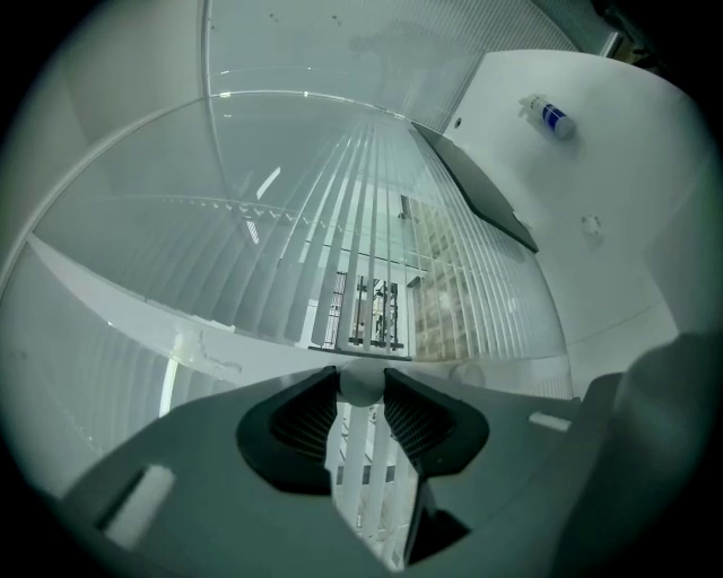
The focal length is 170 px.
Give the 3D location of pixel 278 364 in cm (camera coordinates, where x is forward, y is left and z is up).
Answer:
(10.0, 5.4, -5.1)

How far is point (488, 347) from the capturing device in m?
0.172

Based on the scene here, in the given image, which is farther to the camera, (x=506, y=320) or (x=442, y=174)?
(x=442, y=174)

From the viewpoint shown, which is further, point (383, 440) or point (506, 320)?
point (506, 320)

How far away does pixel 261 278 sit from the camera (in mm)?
151

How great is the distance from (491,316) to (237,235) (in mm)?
329

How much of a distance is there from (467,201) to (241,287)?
34.7cm

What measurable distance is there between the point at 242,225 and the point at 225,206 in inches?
1.96

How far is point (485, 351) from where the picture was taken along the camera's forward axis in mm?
168

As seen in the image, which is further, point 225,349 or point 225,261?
point 225,261

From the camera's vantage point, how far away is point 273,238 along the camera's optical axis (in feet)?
0.570

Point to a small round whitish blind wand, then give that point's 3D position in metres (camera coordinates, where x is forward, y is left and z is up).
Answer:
(363, 382), at (0.098, -0.001, -0.060)

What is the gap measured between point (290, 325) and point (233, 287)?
0.224 ft

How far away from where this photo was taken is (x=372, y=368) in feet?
0.328

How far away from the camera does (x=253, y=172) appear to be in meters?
0.216

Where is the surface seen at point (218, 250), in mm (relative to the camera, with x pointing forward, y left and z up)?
(150, 153, 39)

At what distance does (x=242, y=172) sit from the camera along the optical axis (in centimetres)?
21.1

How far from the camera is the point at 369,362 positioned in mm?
100
